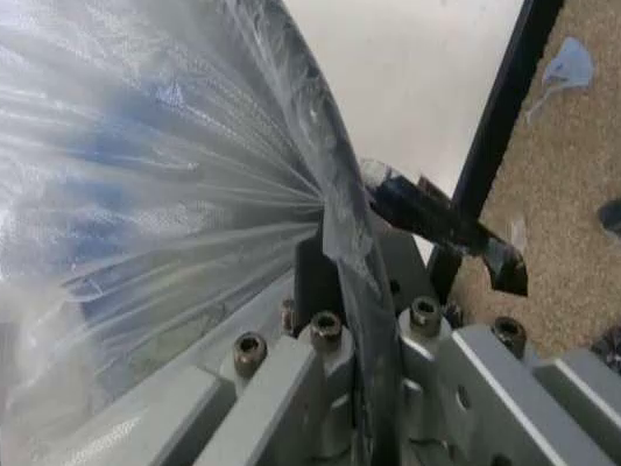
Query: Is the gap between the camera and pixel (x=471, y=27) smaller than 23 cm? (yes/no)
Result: No.
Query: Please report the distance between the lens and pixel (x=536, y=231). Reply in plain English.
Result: The depth of pixel (x=536, y=231) is 43.3 cm.
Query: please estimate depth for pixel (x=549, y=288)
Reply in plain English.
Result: Seen from the camera, pixel (x=549, y=288) lies at a depth of 41.4 cm.
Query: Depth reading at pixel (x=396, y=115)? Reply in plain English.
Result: Looking through the camera, pixel (x=396, y=115) is about 40.7 cm away.
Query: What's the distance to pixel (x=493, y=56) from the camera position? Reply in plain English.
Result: Measured from the camera, pixel (x=493, y=56) is 42.9 cm away.
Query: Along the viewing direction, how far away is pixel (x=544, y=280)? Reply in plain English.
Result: The distance between the camera and pixel (x=544, y=280) comes out to 42.0 cm.
